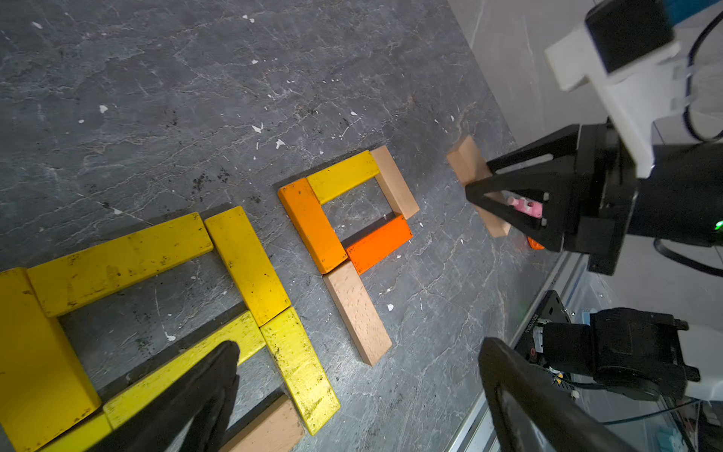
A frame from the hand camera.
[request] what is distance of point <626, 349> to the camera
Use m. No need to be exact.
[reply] 0.28 m
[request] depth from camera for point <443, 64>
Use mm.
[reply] 473 mm
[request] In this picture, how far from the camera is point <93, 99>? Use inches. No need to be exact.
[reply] 8 in
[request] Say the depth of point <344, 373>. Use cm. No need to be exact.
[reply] 24 cm
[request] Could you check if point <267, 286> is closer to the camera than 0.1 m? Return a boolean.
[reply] false
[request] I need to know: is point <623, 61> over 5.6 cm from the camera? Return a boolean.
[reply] true
